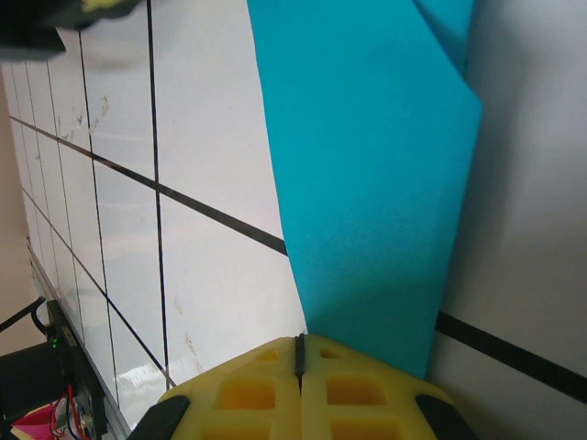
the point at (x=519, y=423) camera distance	60 mm
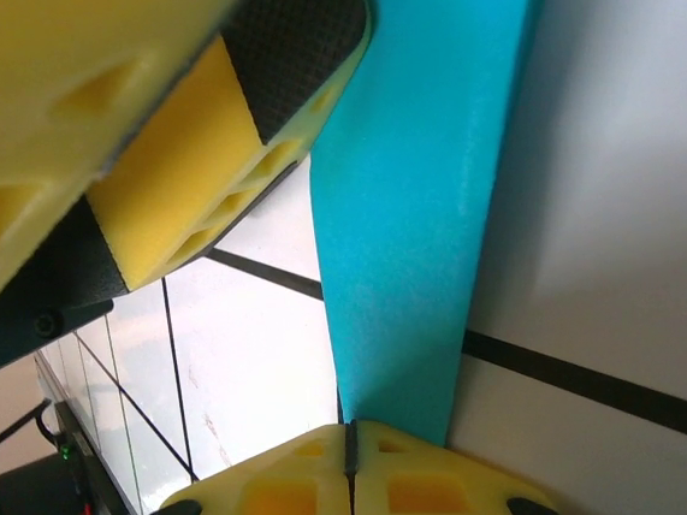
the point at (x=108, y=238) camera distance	83 mm
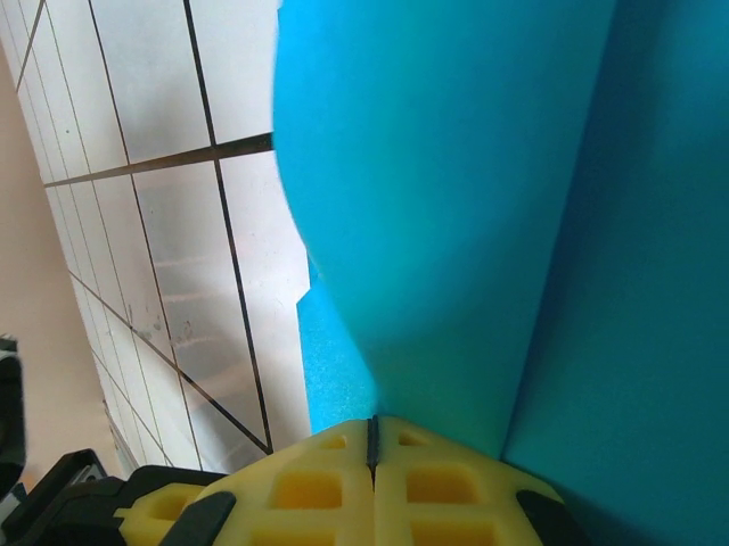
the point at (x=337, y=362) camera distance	101 mm
